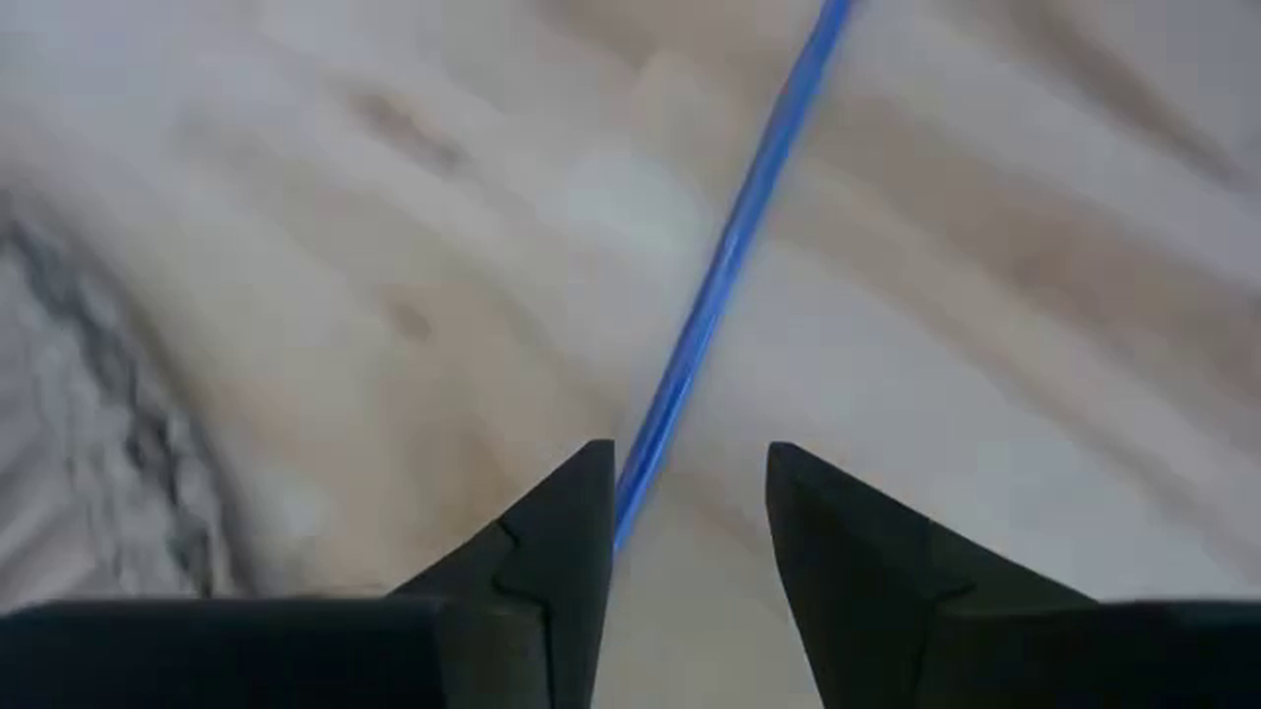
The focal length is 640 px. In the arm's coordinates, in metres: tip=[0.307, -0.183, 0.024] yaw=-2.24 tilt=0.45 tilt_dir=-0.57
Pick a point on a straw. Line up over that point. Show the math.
Straw: pixel (730, 258)
Spot straight below the gripper: (687, 456)
Offset right in the picture: about 0.009 m
Offset up in the picture: about 0.044 m
Picture right, in the arm's axes = (cos(yaw), sin(yaw)) = (cos(-2.24), sin(-2.24)) = (-0.620, -0.784)
Picture up, in the arm's axes = (-sin(yaw), cos(yaw)) = (0.784, -0.620)
Move = offset right * picture right + offset up * picture up = 0.009 * (-0.620, -0.784) + 0.044 * (0.784, -0.620) = (0.029, -0.034) m
Target = tip + move = (0.307, -0.183) + (0.029, -0.034) = (0.336, -0.217) m
Distance to move = sqrt(0.029^2 + (-0.034)^2) = 0.045 m
Lined up already (within 0.02 m)? 0.045 >= 0.02, so no
